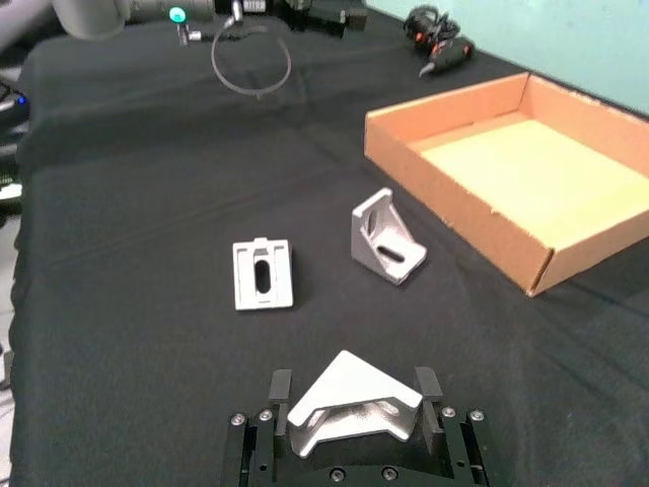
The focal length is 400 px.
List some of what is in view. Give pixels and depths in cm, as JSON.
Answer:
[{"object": "silver triangular angle iron", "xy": [355, 411], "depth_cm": 15.3}]

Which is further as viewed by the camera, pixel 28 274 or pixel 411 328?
pixel 28 274

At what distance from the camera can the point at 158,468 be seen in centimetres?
18.2

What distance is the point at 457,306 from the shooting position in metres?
0.246

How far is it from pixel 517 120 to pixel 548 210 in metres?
0.155

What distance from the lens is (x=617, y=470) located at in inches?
7.06

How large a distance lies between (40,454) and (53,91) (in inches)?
18.48

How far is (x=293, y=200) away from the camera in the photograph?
32.7 centimetres

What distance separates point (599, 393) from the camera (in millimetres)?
205

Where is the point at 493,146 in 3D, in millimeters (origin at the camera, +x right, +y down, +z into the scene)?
(165, -95, 387)

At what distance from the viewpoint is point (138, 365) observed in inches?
8.68

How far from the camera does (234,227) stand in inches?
11.95

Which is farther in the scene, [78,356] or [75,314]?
[75,314]

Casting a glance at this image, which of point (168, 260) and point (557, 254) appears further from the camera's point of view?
point (168, 260)

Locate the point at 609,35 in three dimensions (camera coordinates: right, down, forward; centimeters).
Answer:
(49.6, -36.4, 68.7)

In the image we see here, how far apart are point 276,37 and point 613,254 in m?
0.567

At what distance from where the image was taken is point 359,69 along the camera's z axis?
21.26 inches

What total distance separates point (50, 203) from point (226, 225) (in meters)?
0.157
